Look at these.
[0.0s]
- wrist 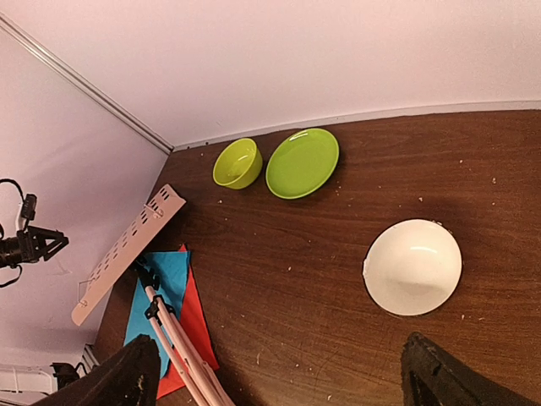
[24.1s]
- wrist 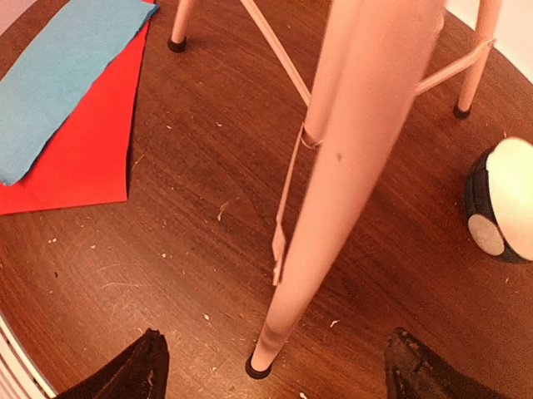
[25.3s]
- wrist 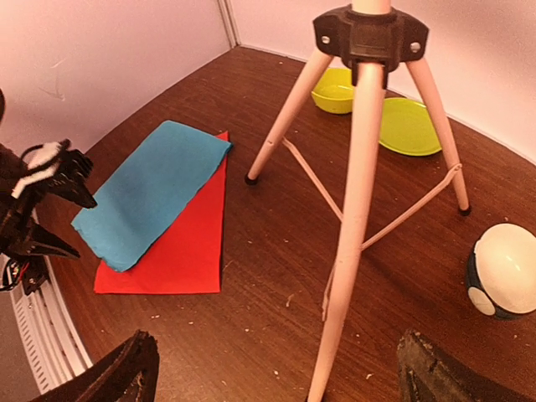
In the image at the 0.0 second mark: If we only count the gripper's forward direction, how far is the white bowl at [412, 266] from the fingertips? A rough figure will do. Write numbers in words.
Twenty centimetres
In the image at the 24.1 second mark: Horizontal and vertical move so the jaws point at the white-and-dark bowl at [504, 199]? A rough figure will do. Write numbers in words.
Right by eighteen centimetres and up by two centimetres
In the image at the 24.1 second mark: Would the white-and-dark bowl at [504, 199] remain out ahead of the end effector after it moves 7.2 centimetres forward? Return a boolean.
True
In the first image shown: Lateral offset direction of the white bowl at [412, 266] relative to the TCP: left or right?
Right
